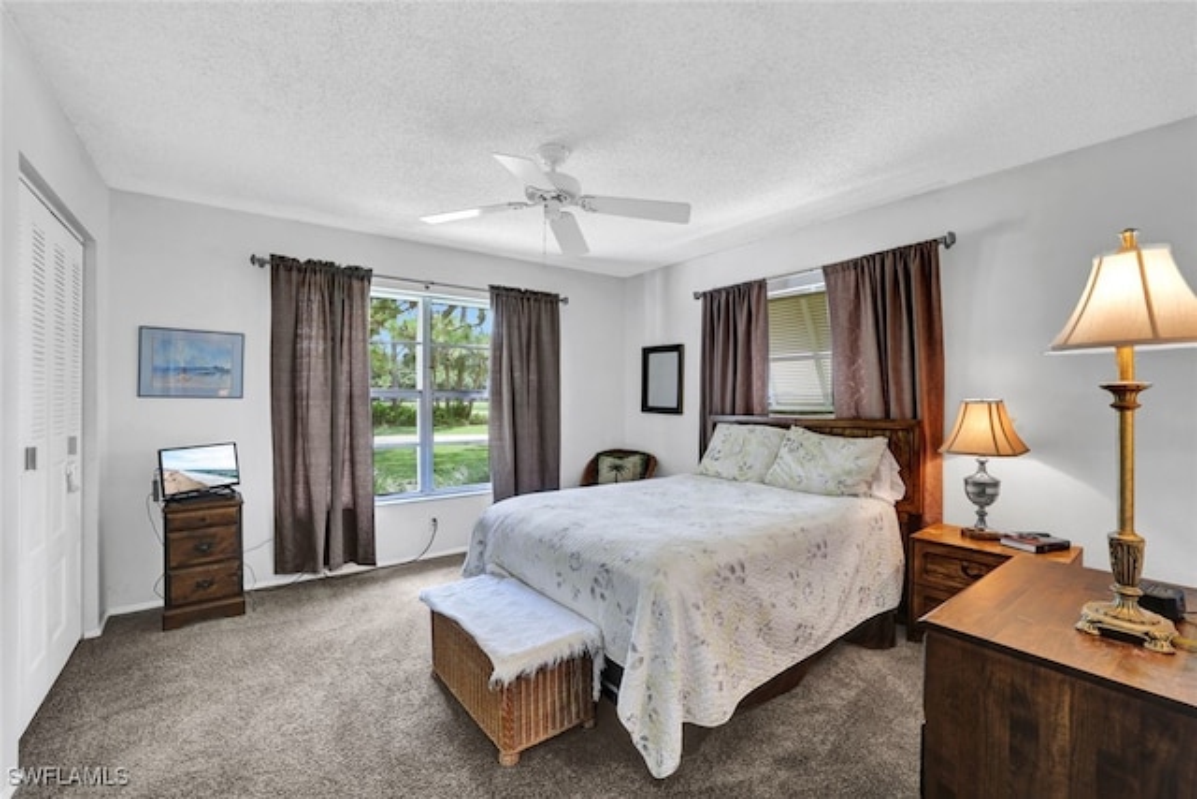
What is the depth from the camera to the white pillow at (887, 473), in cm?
305.9
